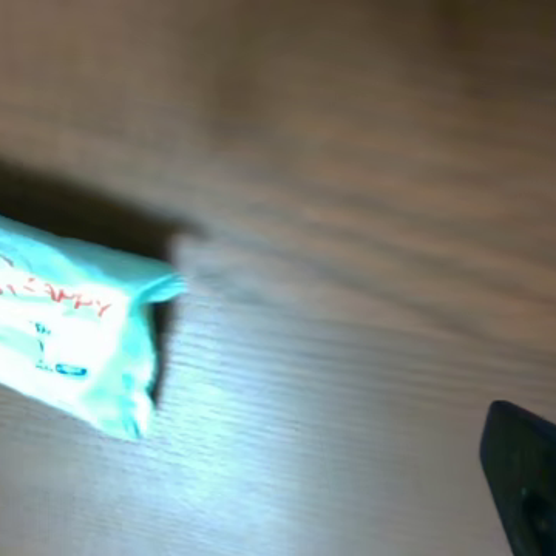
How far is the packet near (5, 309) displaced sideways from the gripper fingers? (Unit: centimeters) Left 7 centimeters.
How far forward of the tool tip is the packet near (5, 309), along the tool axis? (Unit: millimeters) 78 millimeters.
